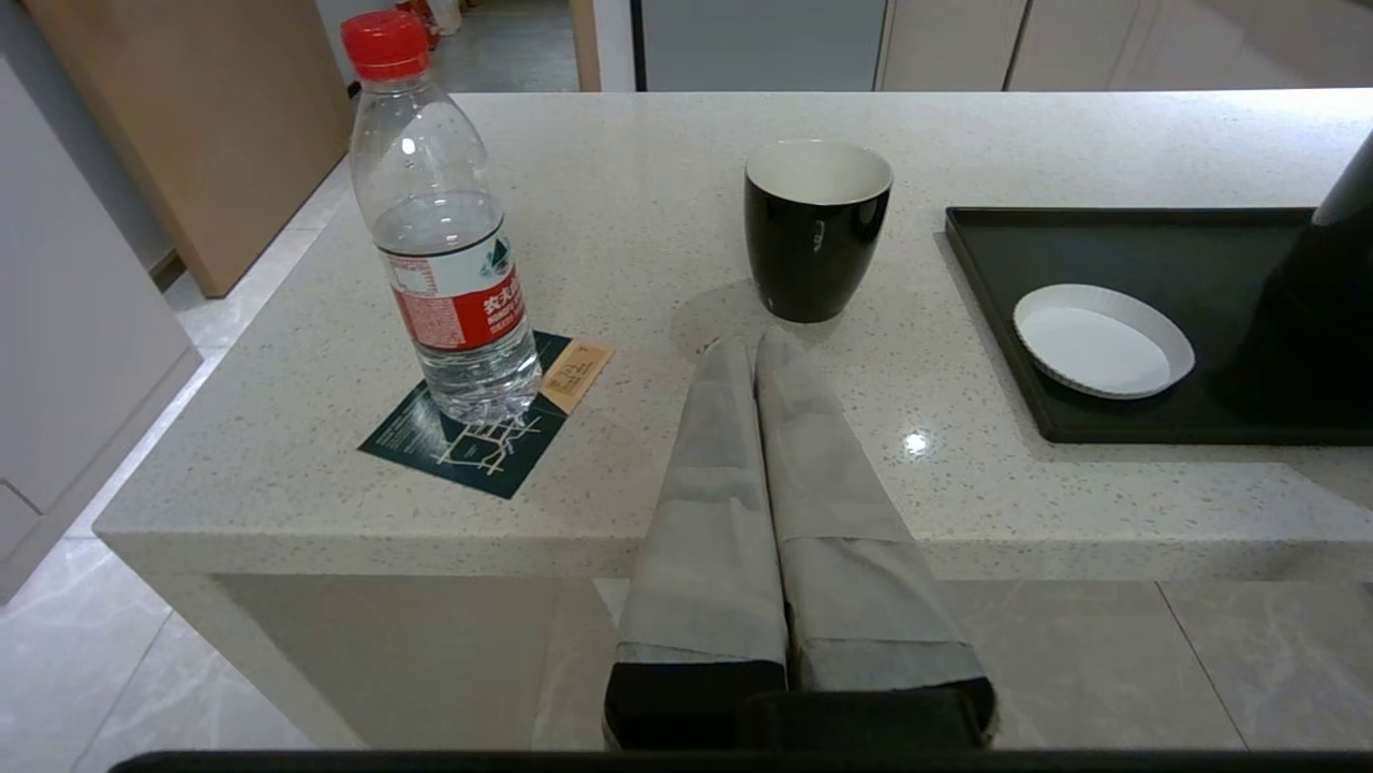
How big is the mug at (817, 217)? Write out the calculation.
Actual span: about 12.1 cm
Edges: (814, 321), (820, 139)
Span in the image = sqrt((820 - 814)^2 + (321 - 139)^2) = 182 px
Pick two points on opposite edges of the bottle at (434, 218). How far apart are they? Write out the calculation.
Actual span: about 5.8 cm
Edges: (373, 237), (497, 200)
Span in the image = sqrt((497 - 373)^2 + (237 - 200)^2) = 129 px
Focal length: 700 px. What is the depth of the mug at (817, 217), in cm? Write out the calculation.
Distance from the camera = focal length * actual span / span in the image = 700 * 12.1 / 182 = 46.5 cm
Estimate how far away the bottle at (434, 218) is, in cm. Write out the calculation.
Distance from the camera = focal length * actual span / span in the image = 700 * 5.8 / 129 = 31.5 cm
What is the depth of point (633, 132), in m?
0.702
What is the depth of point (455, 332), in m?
0.345
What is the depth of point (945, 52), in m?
1.777
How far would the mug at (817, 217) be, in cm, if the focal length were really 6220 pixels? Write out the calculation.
Distance from the camera = focal length * actual span / span in the image = 6220 * 12.1 / 182 = 413.5 cm
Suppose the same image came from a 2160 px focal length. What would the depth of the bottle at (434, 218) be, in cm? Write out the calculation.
Distance from the camera = focal length * actual span / span in the image = 2160 * 5.8 / 129 = 97.1 cm
